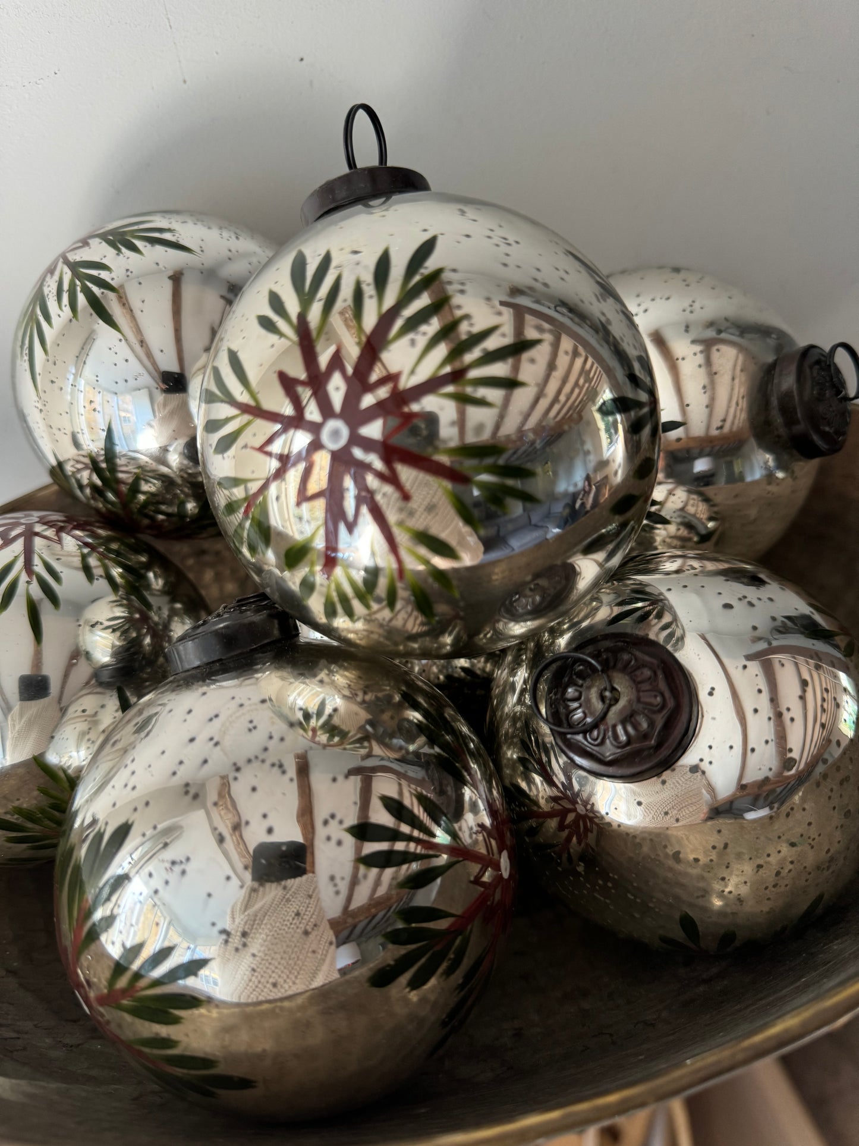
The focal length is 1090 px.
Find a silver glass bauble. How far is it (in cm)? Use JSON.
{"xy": [426, 421], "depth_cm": 21.4}
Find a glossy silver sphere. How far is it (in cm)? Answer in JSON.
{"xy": [282, 873], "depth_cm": 22.3}
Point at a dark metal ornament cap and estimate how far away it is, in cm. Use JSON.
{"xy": [617, 706], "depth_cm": 25.1}
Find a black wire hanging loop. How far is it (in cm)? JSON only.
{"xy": [604, 693], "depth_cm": 25.1}
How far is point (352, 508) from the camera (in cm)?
21.8
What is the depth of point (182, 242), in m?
0.319
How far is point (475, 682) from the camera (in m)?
0.336
